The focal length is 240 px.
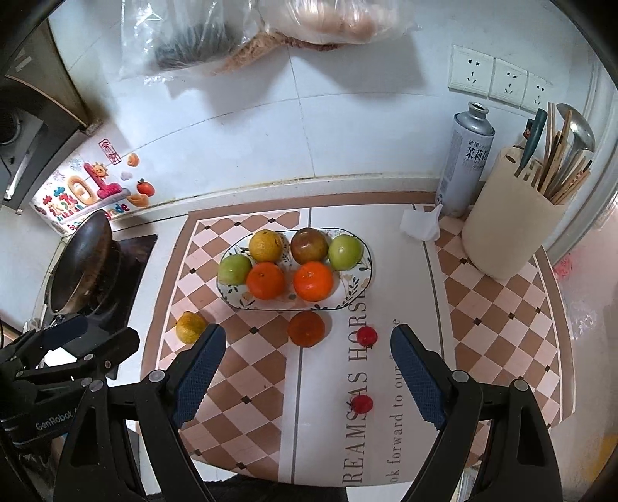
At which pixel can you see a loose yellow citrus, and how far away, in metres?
(190, 326), 0.359 metres

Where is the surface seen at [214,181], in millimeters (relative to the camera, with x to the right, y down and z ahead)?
(-221, -191, 515)

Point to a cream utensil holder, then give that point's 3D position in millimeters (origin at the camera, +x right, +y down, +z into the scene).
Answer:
(510, 228), at (312, -52, 265)

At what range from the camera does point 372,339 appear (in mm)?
330

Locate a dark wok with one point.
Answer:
(79, 267)

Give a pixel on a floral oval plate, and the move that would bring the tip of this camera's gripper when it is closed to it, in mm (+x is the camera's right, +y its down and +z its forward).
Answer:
(367,278), offset (96, -10, 248)

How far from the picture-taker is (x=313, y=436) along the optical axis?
286 mm

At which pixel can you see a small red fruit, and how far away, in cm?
(366, 336), 33.3 cm

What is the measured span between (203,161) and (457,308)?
1.914 feet

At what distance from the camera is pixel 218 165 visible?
0.472 m

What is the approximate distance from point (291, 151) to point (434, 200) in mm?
330

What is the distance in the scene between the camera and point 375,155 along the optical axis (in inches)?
17.31

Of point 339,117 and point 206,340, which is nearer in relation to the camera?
point 206,340

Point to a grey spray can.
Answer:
(464,158)

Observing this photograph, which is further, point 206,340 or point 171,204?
point 171,204

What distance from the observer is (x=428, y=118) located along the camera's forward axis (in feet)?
1.127

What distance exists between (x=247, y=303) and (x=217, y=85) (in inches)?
15.46

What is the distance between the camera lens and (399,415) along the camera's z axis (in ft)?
0.920

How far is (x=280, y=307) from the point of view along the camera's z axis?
0.391 m

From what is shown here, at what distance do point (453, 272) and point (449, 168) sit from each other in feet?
0.649

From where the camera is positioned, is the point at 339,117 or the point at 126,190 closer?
the point at 339,117

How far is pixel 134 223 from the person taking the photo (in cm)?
61.8

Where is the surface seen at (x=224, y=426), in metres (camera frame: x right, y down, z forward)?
(-0.136, 0.269, 0.308)
